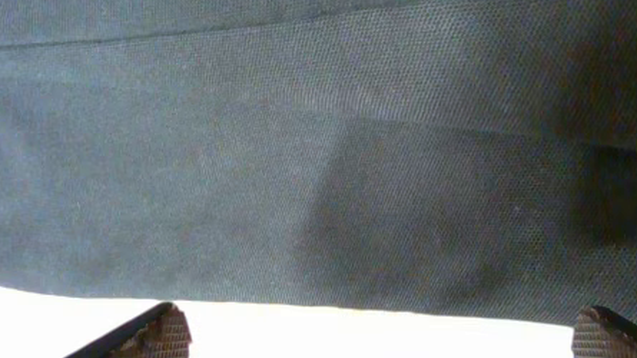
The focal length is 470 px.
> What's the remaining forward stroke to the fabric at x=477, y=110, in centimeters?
Around 4.6 cm to go.
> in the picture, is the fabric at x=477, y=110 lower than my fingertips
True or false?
False.
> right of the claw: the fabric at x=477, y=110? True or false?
True
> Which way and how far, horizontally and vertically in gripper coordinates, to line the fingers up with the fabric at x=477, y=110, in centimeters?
Shift 2.6 cm right and 3.2 cm up.
